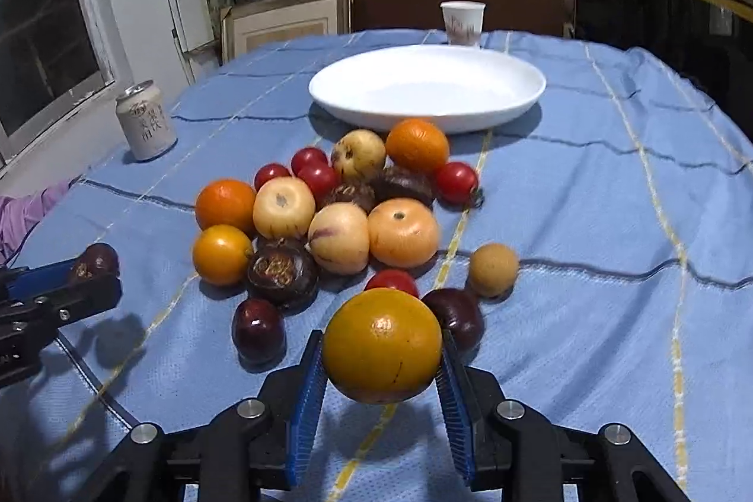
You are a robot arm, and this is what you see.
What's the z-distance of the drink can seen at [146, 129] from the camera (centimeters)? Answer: 35.4cm
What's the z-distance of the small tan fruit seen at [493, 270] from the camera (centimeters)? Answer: 18.2cm
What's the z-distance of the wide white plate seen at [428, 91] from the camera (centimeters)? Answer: 39.3cm
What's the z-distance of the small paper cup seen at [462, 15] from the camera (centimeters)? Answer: 48.4cm
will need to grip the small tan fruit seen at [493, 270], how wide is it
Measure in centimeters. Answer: 2.7cm
